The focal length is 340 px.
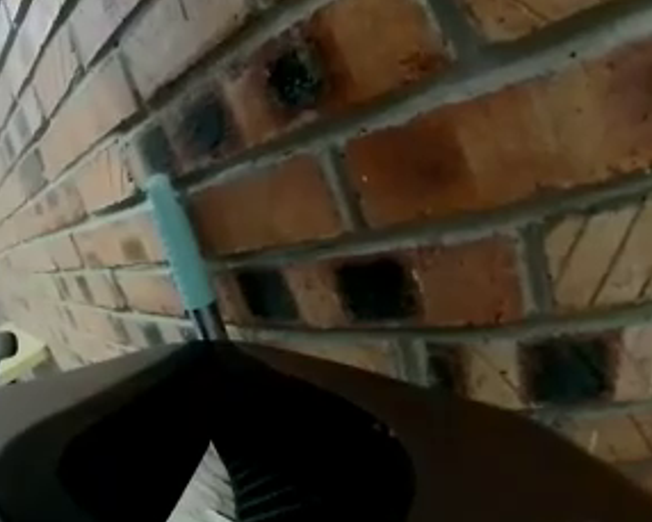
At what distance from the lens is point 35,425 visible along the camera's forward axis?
0.048m

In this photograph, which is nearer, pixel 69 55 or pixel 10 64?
pixel 69 55

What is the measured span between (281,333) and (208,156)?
0.135m

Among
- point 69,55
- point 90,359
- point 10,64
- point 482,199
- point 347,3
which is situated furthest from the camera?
point 90,359

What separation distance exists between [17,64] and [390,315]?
45.5cm

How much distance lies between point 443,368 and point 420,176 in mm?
112

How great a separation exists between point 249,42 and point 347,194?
94 mm

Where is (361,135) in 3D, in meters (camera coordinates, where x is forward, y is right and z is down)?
(0.158, 0.018, -0.057)

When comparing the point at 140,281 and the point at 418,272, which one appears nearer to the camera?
the point at 418,272

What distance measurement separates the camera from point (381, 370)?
0.228m

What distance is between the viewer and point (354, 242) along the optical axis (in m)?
0.190

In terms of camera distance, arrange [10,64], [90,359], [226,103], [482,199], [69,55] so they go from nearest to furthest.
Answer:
[482,199] → [226,103] → [69,55] → [10,64] → [90,359]

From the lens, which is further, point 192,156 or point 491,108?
point 192,156

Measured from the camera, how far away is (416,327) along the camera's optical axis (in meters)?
0.201

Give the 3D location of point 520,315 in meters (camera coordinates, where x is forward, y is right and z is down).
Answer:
(0.173, 0.095, 0.029)

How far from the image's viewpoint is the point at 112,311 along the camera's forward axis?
1.271 ft

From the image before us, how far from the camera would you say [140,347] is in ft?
1.288

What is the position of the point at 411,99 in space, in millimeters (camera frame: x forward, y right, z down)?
(141, 39, -66)

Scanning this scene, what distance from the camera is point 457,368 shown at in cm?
20.4

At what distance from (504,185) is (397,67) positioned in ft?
0.219

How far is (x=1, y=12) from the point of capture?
21.1 cm

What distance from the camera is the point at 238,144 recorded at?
7.33 inches

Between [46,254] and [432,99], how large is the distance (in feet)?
1.877
